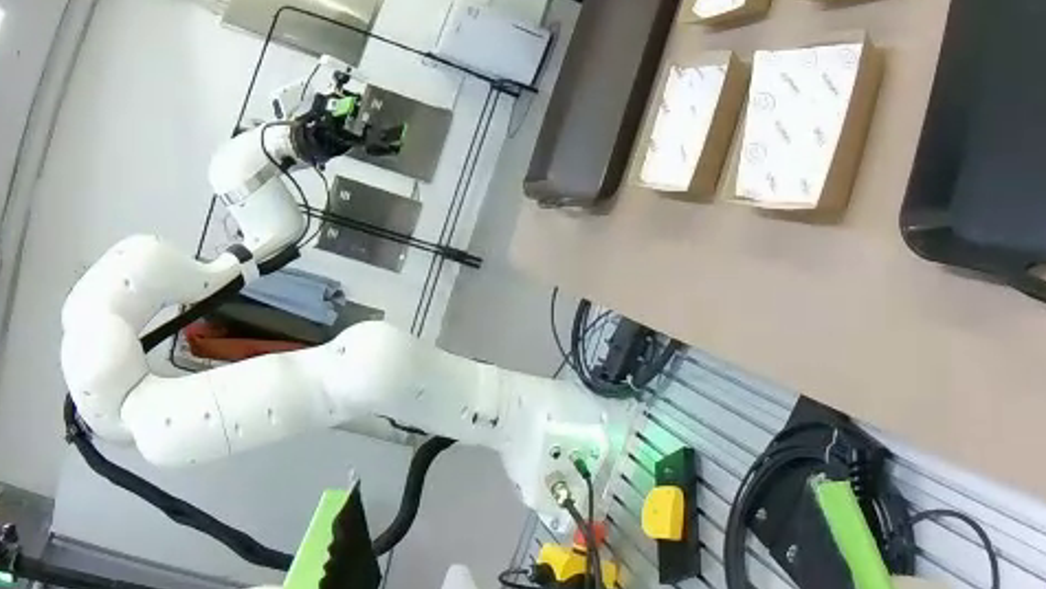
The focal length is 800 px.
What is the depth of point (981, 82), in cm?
46.1
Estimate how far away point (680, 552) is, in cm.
83.2
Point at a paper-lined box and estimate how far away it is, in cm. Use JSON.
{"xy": [699, 97], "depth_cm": 77.0}
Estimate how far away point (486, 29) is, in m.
4.275
